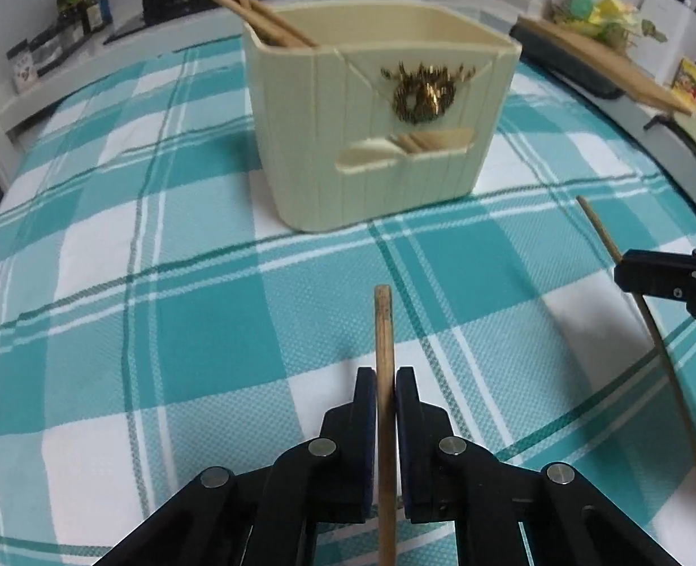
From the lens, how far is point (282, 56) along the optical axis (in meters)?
0.131

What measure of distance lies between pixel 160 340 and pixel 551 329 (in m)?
0.240

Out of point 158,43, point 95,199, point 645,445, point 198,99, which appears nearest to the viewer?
point 645,445

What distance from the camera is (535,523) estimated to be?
5.6cm

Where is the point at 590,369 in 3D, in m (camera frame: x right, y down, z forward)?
(0.150, 0.054, 0.175)

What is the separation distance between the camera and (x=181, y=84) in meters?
0.380

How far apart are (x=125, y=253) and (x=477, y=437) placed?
0.849 feet

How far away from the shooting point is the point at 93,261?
216 millimetres

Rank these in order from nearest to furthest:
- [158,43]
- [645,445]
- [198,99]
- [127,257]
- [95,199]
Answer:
1. [645,445]
2. [127,257]
3. [95,199]
4. [198,99]
5. [158,43]

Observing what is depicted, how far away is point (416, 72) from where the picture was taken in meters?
0.151

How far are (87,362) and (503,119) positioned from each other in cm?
43.9

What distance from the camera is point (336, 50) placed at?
131 millimetres

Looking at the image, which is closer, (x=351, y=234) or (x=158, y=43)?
(x=351, y=234)

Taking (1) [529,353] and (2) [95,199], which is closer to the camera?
(1) [529,353]

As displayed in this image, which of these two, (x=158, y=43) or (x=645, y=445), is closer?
(x=645, y=445)

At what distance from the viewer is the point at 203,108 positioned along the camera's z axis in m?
0.335

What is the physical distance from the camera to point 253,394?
0.169 metres

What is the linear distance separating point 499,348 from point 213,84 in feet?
1.418

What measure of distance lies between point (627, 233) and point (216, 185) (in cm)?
36.2

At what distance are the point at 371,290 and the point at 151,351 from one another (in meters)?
0.138

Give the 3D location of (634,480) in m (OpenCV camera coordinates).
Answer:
(0.168, 0.120, 0.130)

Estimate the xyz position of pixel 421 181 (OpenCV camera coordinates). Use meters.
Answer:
(0.048, -0.068, 0.221)

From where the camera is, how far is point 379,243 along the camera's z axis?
0.225 meters
